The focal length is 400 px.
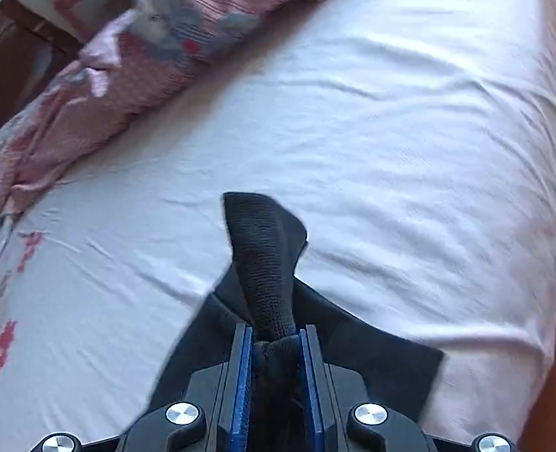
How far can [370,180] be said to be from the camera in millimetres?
250

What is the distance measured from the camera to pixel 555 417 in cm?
43.4

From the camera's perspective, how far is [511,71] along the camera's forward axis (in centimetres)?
24.1

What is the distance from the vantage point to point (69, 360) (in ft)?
1.15

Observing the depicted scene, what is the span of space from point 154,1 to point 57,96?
1.521 ft

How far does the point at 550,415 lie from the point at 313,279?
494mm

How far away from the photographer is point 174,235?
0.35 meters

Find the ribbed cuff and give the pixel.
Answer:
(266, 252)

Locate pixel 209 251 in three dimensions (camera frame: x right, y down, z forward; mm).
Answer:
(-52, 19, 304)

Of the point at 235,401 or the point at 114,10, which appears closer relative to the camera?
the point at 235,401

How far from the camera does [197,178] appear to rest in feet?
1.24

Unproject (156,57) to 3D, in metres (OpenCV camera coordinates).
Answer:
(-0.171, -0.239, 0.517)

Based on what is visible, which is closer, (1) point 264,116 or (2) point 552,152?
(2) point 552,152

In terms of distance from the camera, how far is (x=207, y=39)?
0.48 meters

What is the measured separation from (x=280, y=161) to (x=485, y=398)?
22.2 cm

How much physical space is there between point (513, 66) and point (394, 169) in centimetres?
12.9

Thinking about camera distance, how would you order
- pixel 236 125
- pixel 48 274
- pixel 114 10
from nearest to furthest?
1. pixel 236 125
2. pixel 48 274
3. pixel 114 10

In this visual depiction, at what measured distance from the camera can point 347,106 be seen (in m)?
0.30
